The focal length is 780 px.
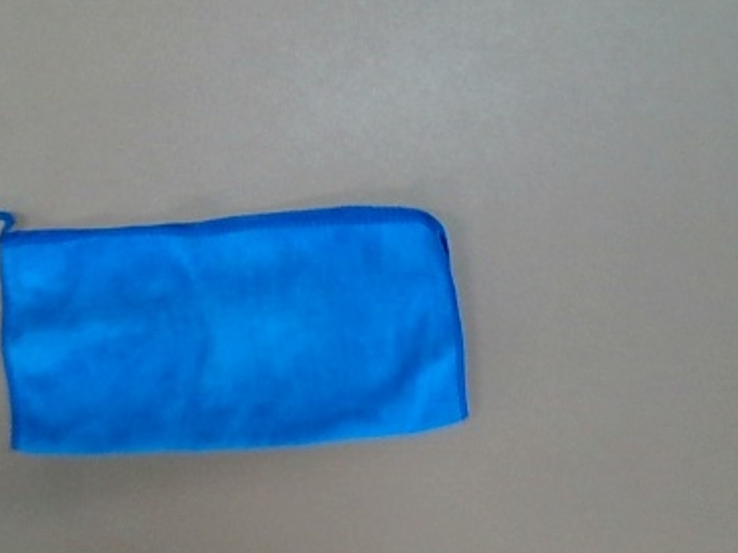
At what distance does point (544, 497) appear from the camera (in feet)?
1.743

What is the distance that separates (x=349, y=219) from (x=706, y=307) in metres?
0.244

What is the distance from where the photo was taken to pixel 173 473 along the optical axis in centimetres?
51.2

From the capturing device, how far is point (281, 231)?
19.46 inches

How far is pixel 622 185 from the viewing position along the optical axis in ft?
1.673

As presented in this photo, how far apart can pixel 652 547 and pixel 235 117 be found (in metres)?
0.409

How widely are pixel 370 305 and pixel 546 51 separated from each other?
192 mm

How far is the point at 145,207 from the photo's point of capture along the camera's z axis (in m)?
0.492

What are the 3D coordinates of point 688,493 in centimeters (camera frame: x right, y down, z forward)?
(22.3, 15.2, 53.9)

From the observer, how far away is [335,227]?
496mm

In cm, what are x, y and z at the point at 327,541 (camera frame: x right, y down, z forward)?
(-2.9, 18.5, 52.5)

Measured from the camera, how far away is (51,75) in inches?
18.76

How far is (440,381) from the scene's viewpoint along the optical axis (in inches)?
20.10

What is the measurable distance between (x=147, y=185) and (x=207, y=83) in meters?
0.074

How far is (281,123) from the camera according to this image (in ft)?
1.615

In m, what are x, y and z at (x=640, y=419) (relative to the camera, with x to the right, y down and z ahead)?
(0.184, 0.098, 0.530)

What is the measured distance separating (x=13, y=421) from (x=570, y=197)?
393 mm

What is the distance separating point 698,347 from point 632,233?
0.301ft
